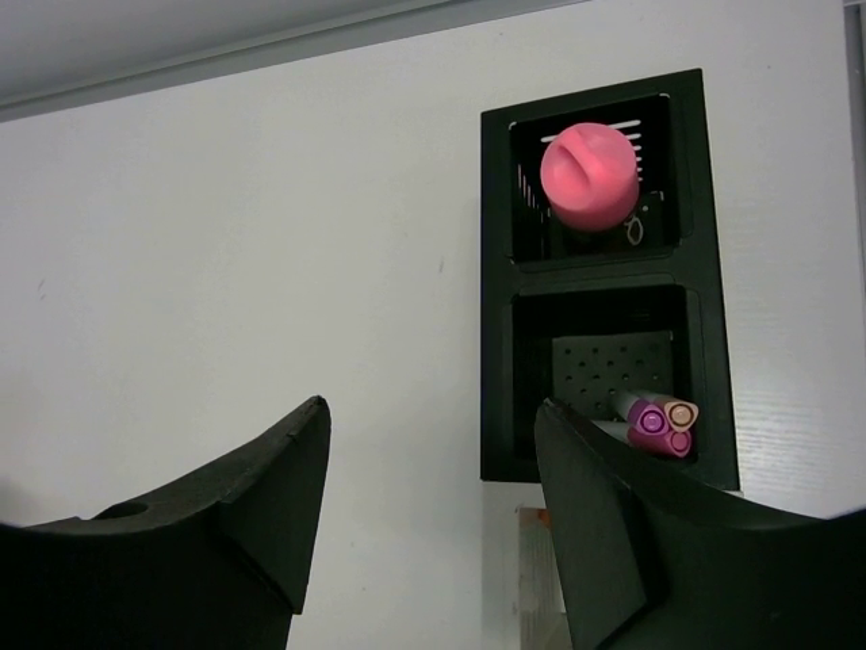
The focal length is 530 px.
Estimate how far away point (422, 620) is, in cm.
36.6
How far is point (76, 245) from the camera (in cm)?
57.2
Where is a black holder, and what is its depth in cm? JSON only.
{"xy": [590, 317], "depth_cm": 29.4}
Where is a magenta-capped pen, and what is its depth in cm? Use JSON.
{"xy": [636, 409], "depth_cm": 22.7}
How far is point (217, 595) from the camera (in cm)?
7.2
